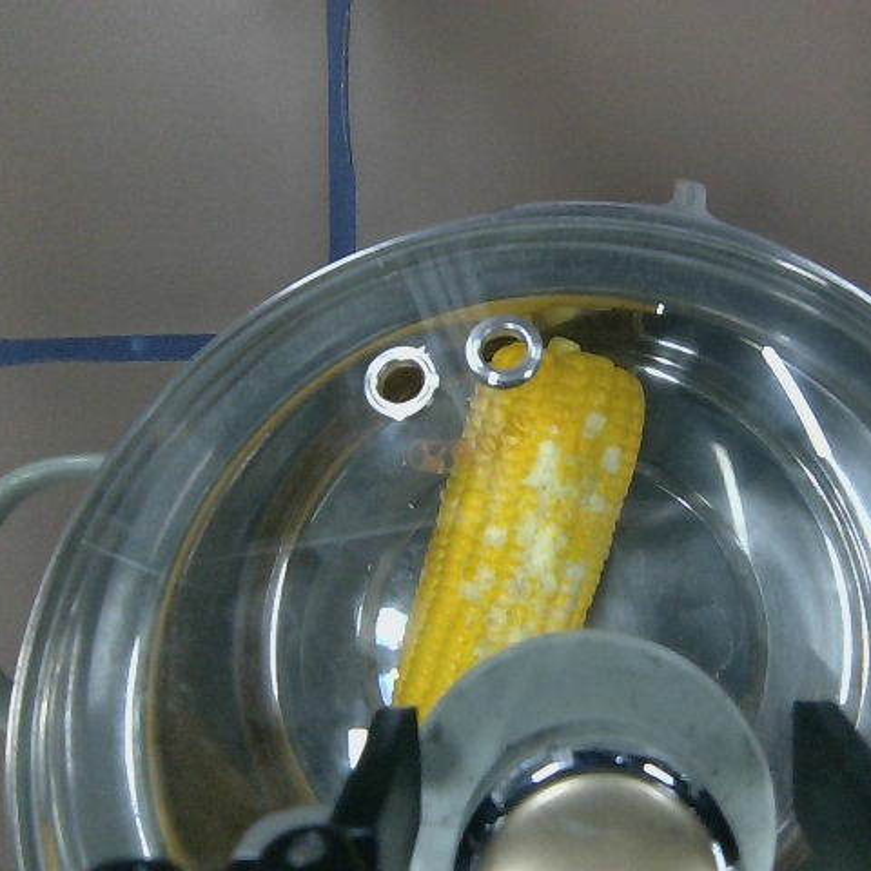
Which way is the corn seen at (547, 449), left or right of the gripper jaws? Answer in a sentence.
To grasp the corn seen at (547, 449), the jaws have to slide left.

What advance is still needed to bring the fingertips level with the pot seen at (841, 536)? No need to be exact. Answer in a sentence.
To be level with the pot seen at (841, 536), the gripper must still advance 9 centimeters.

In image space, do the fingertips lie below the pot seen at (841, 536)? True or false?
True.

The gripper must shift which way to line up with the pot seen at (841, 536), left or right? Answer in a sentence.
In the photo, the pot seen at (841, 536) is found to the right of the gripper.

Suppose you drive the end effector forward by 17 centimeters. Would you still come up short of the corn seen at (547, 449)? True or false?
False

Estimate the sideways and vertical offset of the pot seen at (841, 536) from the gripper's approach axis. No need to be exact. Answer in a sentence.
The alignment correction needed for the pot seen at (841, 536) in the end effector's frame is 7 centimeters right and 2 centimeters up.

